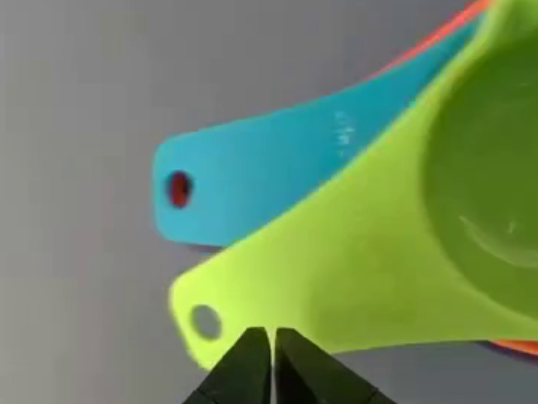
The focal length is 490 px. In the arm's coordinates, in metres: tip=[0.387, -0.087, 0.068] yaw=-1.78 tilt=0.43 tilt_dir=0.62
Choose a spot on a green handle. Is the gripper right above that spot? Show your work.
Green handle: pixel (266, 295)
Going straight down, the gripper lands at: (318, 305)
Offset right in the image ≈ -0.004 m
Offset up in the image ≈ 0.010 m
Image right, in the arm's axes = (cos(yaw), sin(yaw)) = (cos(-1.78), sin(-1.78)) = (-0.208, -0.978)
Image up, in the arm's axes = (-sin(yaw), cos(yaw)) = (0.978, -0.208)
Move = offset right × image right + offset up × image up = -0.004 × (-0.208, -0.978) + 0.010 × (0.978, -0.208) = (0.011, 0.002) m
Goal = tip + move = (0.387, -0.087) + (0.011, 0.002) = (0.398, -0.085) m
Length of the move = √(0.011² + 0.002²) = 0.011 m
Lined up (within 0.02 m)? 0.011 < 0.02, so yes
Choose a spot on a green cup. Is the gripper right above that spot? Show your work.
Green cup: pixel (525, 153)
Going straight down, the gripper lands at: (318, 305)
Offset right in the image ≈ 0.053 m
Offset up in the image ≈ 0.044 m
Image right, in the arm's axes = (cos(yaw), sin(yaw)) = (cos(-1.78), sin(-1.78)) = (-0.208, -0.978)
Image up, in the arm's axes = (-sin(yaw), cos(yaw)) = (0.978, -0.208)
Move = offset right × image right + offset up × image up = 0.053 × (-0.208, -0.978) + 0.044 × (0.978, -0.208) = (0.032, -0.061) m
Goal = tip + move = (0.387, -0.087) + (0.032, -0.061) = (0.419, -0.148) m
Length of the move = √(0.032² + (-0.061)²) = 0.069 m
Lined up (within 0.02 m)? 0.069 ≥ 0.02, so no
